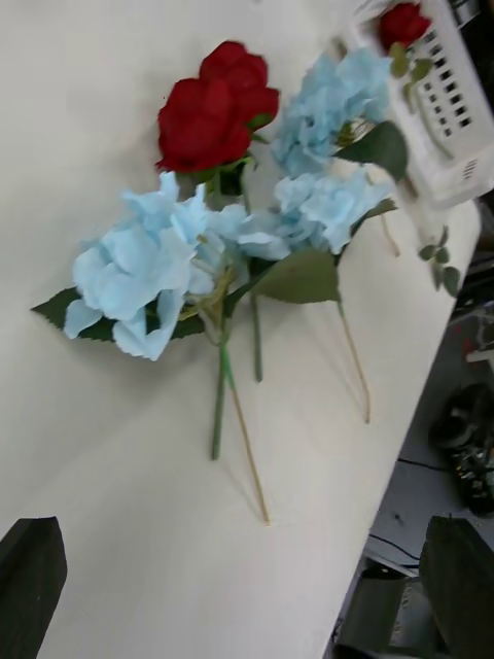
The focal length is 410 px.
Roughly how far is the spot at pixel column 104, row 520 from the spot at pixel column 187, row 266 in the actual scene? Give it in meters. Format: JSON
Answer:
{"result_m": 0.175}
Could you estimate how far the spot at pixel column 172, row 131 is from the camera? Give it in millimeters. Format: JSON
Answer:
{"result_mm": 307}
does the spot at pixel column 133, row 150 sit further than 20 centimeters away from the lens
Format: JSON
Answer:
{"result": true}
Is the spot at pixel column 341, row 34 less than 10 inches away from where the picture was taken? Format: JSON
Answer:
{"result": false}
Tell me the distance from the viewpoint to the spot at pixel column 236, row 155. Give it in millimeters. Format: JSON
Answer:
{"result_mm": 334}
